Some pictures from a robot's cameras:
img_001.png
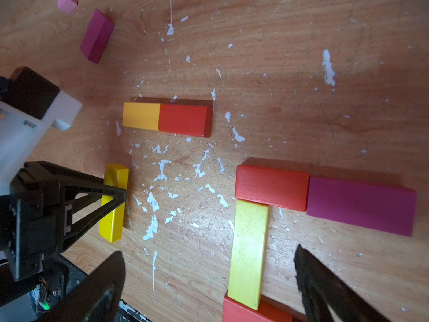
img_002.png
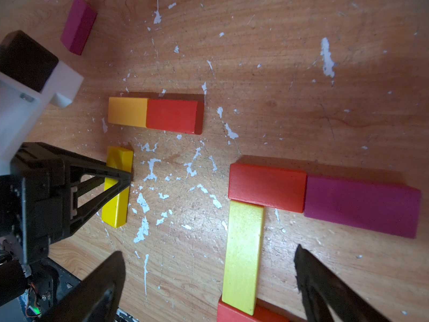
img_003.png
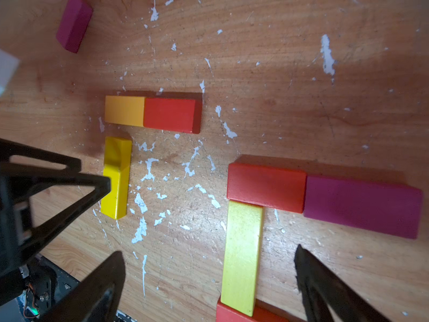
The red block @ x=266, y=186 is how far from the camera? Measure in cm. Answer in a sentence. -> The image puts the red block @ x=266, y=186 at a depth of 14.2 centimetres.
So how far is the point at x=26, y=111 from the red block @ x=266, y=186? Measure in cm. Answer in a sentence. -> The real-world distance between the point at x=26, y=111 and the red block @ x=266, y=186 is approximately 42.8 centimetres.
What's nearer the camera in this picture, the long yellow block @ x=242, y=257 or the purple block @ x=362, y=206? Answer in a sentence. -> Between the long yellow block @ x=242, y=257 and the purple block @ x=362, y=206, the one closer to the camera is the purple block.
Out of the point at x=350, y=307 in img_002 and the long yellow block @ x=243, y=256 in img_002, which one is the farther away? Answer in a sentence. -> When the point at x=350, y=307 in img_002 and the long yellow block @ x=243, y=256 in img_002 are compared by camera distance, the farther is the long yellow block @ x=243, y=256 in img_002.
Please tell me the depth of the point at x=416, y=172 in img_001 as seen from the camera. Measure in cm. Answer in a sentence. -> The point at x=416, y=172 in img_001 sits 12.7 centimetres from the camera.
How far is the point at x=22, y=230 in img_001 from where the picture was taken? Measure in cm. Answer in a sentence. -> The camera's distance to the point at x=22, y=230 in img_001 comes out to 14.3 centimetres.
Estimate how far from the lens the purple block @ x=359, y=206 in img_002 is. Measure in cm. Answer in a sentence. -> The camera is separated from the purple block @ x=359, y=206 in img_002 by 12.1 centimetres.
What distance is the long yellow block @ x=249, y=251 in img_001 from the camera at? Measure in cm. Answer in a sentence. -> The estimated depth of the long yellow block @ x=249, y=251 in img_001 from the camera is 16.5 centimetres.
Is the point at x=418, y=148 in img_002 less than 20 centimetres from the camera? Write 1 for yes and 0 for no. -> 1
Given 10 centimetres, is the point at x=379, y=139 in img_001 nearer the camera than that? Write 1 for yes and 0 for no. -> 0
